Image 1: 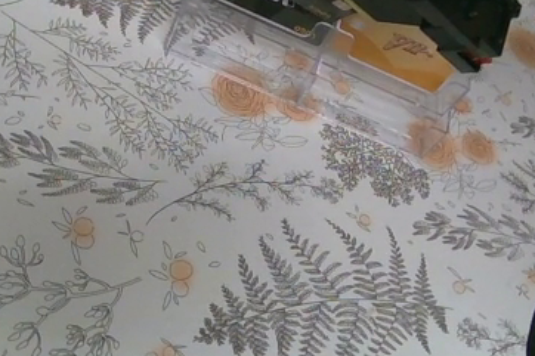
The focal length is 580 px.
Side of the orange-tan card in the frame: right.
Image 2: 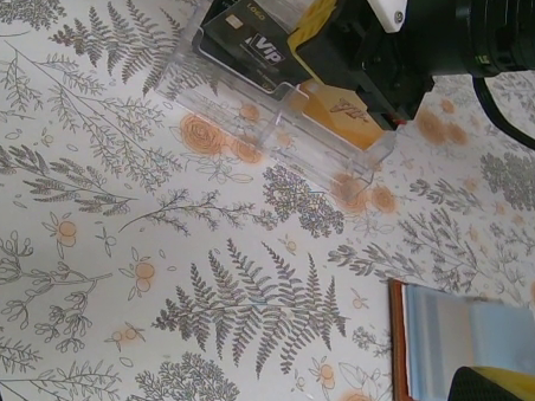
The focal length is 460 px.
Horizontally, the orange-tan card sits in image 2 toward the right.
